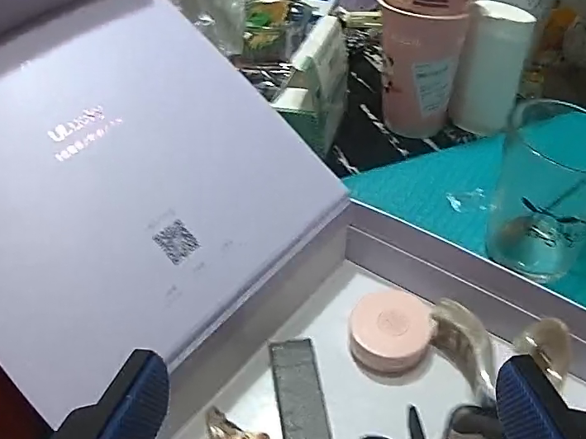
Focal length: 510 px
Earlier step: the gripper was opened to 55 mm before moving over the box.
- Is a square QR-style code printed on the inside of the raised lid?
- Yes, it is
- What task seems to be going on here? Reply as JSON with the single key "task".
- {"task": "putting small items into or taking them out of an open box"}
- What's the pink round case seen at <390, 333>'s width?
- 5.0 centimetres
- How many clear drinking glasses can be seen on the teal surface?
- Just one
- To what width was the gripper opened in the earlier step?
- The gripper was opened to 55 mm.
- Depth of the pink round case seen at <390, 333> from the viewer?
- 29.0 centimetres
